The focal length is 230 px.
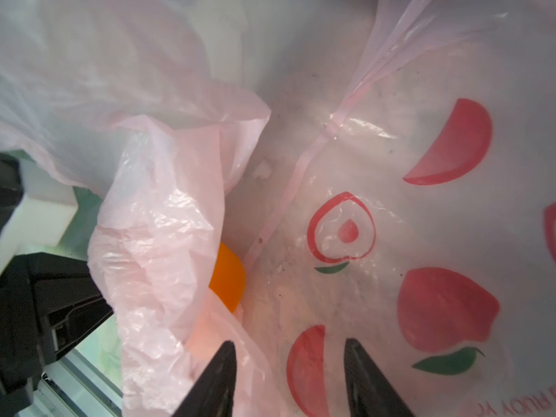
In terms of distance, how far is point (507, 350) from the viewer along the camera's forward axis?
13.0cm

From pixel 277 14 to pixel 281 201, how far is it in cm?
15.1

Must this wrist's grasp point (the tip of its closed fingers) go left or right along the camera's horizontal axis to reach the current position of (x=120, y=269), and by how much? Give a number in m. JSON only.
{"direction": "left", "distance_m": 0.067}

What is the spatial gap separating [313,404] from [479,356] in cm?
11.2

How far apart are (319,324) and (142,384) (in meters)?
0.113

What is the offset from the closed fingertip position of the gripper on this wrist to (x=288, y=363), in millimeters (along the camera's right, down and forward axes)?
(6, 56, 81)

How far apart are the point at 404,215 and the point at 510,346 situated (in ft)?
0.301

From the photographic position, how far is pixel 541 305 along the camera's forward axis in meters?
0.127

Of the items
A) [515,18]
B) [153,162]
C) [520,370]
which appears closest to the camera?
[153,162]

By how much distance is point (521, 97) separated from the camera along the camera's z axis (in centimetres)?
14.2

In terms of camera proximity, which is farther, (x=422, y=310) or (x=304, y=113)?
(x=304, y=113)

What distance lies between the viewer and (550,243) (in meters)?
0.129

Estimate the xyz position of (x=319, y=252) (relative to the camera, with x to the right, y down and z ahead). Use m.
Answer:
(0.032, 0.031, 0.174)

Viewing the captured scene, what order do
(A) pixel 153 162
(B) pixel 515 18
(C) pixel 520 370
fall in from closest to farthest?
(A) pixel 153 162 < (C) pixel 520 370 < (B) pixel 515 18

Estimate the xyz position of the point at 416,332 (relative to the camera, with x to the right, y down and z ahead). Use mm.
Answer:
(91, 76, 147)

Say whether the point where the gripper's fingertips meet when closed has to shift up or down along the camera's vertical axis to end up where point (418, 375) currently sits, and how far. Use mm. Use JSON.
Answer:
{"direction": "down", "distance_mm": 47}

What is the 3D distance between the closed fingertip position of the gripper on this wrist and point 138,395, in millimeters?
66

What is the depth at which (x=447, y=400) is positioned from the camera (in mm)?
137

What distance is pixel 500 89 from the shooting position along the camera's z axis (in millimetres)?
146

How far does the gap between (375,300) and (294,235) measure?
7.1 centimetres

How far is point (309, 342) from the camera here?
16.9 centimetres

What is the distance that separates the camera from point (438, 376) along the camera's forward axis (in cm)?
14.0

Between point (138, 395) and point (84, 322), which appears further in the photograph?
point (84, 322)

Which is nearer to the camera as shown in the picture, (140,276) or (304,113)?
(140,276)

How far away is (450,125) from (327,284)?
0.429 feet

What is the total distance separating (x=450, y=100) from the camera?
0.155 meters

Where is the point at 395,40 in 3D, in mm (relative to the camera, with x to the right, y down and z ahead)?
(85, -113, 171)
